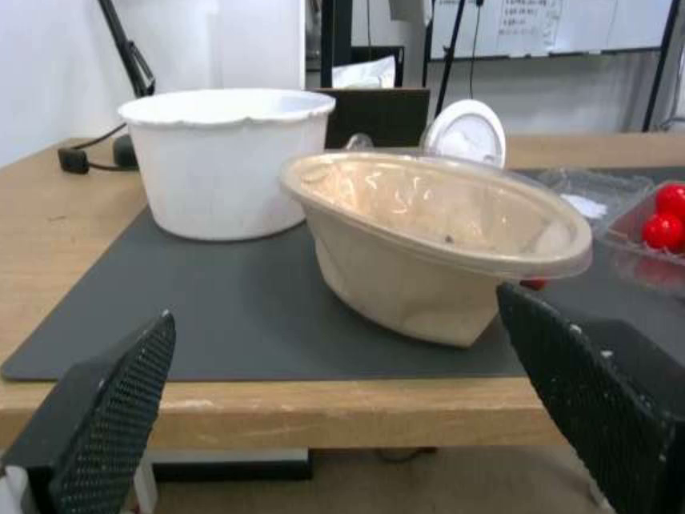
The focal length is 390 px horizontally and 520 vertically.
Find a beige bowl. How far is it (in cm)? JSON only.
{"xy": [417, 259], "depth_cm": 21.1}
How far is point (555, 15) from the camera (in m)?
2.245
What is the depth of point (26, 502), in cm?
6.3
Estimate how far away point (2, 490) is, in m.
0.061
